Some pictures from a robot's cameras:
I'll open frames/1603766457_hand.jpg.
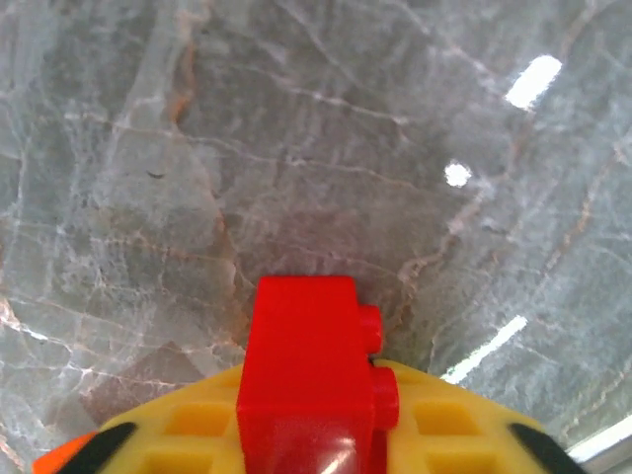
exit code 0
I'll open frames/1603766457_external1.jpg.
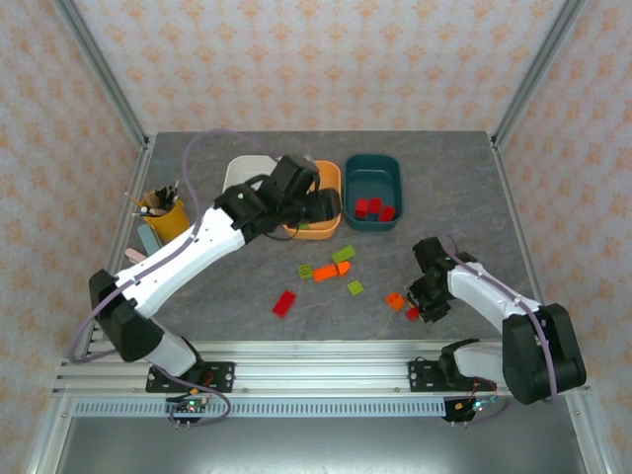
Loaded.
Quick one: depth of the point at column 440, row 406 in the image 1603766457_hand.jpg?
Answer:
The camera sees the point at column 440, row 406 in the image 1603766457_hand.jpg at a depth of 2.7 inches.
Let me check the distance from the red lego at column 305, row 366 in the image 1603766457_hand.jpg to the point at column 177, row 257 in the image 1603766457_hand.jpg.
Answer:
distance from the red lego at column 305, row 366 in the image 1603766457_hand.jpg to the point at column 177, row 257 in the image 1603766457_hand.jpg is roughly 1.4 inches
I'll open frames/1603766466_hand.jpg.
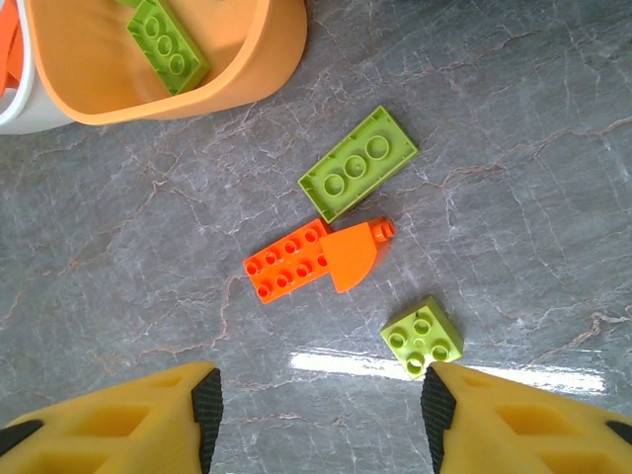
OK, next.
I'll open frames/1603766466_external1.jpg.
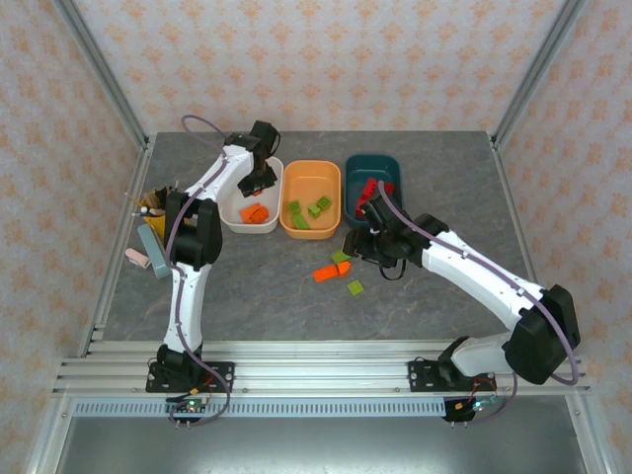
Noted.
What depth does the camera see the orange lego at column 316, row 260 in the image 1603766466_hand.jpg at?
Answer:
The orange lego at column 316, row 260 in the image 1603766466_hand.jpg lies at roughly 9.0 inches from the camera.
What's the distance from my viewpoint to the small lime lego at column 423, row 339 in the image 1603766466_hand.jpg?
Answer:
The estimated depth of the small lime lego at column 423, row 339 in the image 1603766466_hand.jpg from the camera is 8.0 inches.
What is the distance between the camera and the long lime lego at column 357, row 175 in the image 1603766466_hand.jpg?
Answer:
Looking through the camera, the long lime lego at column 357, row 175 in the image 1603766466_hand.jpg is about 8.5 inches away.
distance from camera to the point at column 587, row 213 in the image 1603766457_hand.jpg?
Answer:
The depth at the point at column 587, row 213 in the image 1603766457_hand.jpg is 2.8 inches.
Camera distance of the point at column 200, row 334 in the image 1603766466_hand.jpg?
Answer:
The depth at the point at column 200, row 334 in the image 1603766466_hand.jpg is 11.4 inches.
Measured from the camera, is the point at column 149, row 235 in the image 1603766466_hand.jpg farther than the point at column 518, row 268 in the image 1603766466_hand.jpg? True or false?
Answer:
true
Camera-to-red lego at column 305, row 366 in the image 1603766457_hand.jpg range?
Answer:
The distance from the camera to the red lego at column 305, row 366 in the image 1603766457_hand.jpg is 2.5 inches.
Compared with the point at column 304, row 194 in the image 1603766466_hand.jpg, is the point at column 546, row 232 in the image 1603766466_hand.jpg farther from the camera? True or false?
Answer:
false
